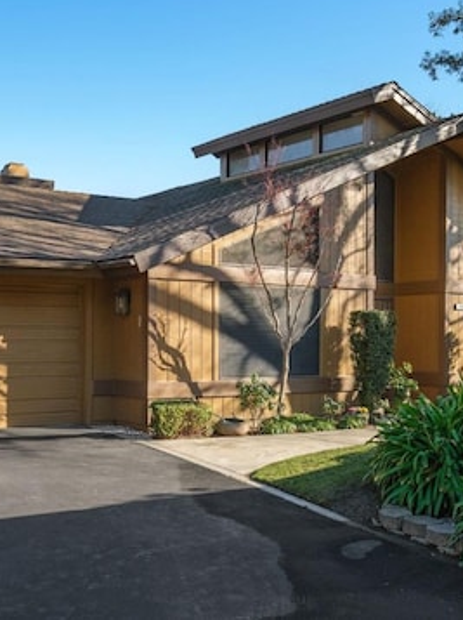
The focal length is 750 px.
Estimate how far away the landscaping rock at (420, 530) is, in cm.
606.2
